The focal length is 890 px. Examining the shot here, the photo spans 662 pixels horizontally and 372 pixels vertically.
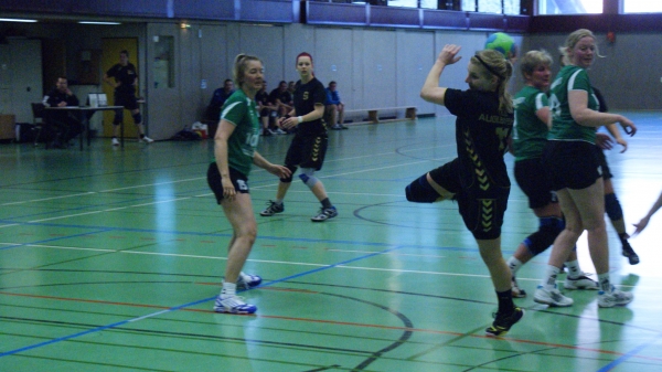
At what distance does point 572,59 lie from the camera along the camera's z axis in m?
6.29

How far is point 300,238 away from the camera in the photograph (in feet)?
31.0

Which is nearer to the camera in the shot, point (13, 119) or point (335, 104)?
point (13, 119)

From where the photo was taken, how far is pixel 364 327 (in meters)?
5.88

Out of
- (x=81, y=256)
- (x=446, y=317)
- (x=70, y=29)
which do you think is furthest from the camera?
(x=70, y=29)

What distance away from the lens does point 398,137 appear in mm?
24812

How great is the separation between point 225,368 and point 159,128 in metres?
19.9

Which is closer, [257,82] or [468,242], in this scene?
[257,82]

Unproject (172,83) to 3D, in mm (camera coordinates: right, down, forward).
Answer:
(-4385, -2842, 24734)

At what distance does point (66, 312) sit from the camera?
6359 millimetres

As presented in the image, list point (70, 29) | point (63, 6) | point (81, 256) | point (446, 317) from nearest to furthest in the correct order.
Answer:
point (446, 317), point (81, 256), point (63, 6), point (70, 29)

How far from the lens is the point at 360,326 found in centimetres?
591

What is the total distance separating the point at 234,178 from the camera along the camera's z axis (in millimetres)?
6594

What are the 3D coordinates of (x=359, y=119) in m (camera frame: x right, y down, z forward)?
(1.00, -2.34, 31.61)

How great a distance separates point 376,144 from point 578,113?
16572 mm

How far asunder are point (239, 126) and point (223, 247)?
2.62m

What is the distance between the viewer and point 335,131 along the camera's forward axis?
27.3 m

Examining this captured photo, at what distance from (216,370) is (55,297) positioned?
2.38 meters

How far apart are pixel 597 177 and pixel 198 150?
51.7 ft

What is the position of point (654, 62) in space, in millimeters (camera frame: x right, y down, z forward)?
(14606, -5574, 40281)

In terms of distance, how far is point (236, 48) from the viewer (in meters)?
26.2

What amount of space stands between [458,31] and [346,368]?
3284 cm
